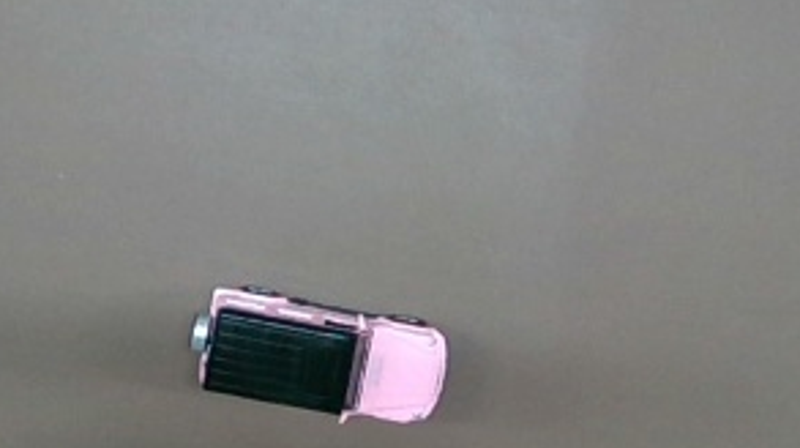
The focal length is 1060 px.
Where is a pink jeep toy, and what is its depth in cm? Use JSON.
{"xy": [274, 348], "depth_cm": 52.2}
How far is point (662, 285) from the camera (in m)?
0.577
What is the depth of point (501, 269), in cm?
57.4
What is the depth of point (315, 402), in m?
0.528
